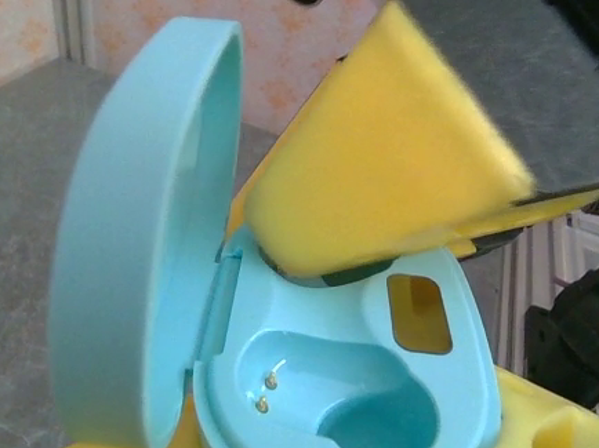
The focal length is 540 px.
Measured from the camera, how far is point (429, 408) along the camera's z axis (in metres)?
0.072

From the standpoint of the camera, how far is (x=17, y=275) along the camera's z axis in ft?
1.741

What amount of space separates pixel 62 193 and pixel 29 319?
17.2cm

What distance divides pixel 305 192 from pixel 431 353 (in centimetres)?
2.9

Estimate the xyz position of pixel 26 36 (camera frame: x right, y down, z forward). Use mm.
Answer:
(-389, -269, 786)

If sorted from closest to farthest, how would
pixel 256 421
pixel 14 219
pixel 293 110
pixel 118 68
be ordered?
pixel 256 421, pixel 14 219, pixel 293 110, pixel 118 68

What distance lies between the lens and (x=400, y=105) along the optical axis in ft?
0.238

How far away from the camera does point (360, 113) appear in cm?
7.5

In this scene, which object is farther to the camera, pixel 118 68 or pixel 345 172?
pixel 118 68

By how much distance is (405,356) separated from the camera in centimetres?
7.6

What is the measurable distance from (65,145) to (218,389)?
26.90 inches

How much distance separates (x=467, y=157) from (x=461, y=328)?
26mm

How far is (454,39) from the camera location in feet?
0.238

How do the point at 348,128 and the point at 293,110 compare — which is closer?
the point at 348,128

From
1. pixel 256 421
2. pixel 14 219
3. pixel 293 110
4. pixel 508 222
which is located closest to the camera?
pixel 256 421

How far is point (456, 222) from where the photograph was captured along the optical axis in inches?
2.92

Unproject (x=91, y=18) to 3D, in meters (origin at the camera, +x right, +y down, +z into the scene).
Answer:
(-0.316, -0.315, 0.833)

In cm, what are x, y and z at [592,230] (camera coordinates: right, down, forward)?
(41.7, 1.0, 74.3)

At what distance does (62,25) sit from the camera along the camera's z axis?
32.56 inches

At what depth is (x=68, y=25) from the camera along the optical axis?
82.6cm

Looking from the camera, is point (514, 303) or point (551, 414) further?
point (514, 303)

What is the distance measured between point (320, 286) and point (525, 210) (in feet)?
0.110
